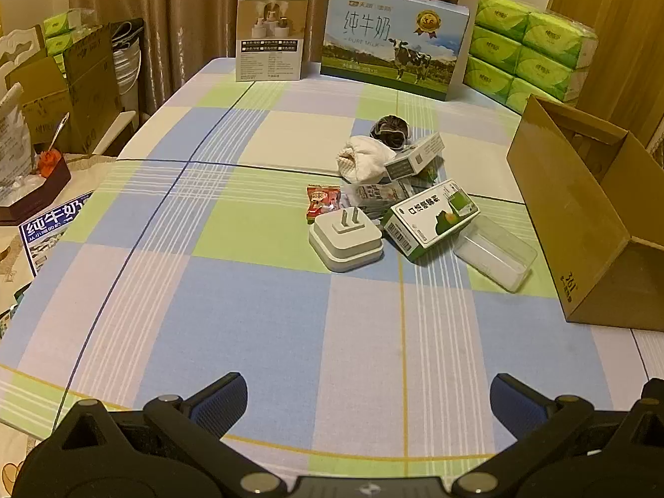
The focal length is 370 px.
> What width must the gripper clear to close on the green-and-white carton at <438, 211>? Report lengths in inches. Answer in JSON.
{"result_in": 2.2}
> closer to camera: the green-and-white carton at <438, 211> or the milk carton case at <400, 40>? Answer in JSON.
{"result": "green-and-white carton"}
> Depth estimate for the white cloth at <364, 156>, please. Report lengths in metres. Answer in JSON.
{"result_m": 0.438}
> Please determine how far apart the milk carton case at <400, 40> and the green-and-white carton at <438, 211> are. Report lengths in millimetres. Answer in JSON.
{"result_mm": 443}
